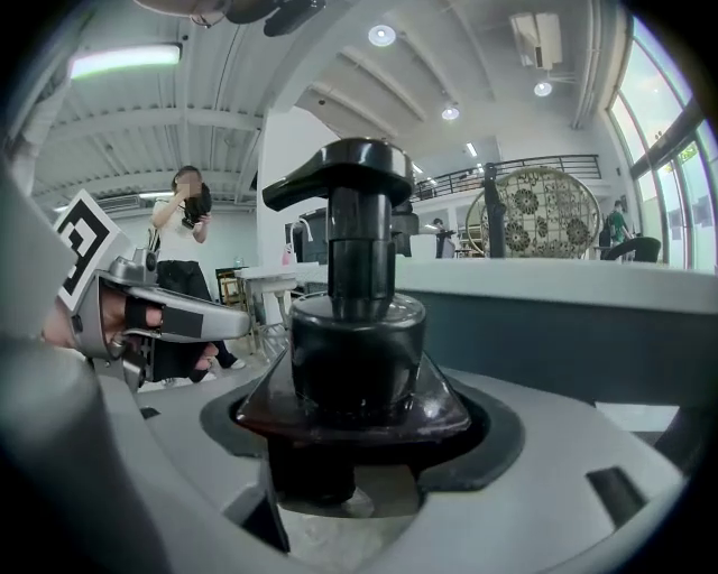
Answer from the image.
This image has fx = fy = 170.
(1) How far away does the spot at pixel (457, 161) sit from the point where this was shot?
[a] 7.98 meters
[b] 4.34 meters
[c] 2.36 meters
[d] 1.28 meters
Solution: [b] 4.34 meters
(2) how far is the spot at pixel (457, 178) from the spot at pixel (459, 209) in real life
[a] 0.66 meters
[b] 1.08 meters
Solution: [b] 1.08 meters
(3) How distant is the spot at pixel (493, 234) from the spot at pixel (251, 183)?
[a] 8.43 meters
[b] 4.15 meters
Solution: [b] 4.15 meters
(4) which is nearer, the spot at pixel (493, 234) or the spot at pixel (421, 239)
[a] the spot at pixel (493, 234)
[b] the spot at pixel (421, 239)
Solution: [a] the spot at pixel (493, 234)
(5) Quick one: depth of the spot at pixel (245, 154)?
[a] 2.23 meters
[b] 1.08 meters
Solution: [a] 2.23 meters
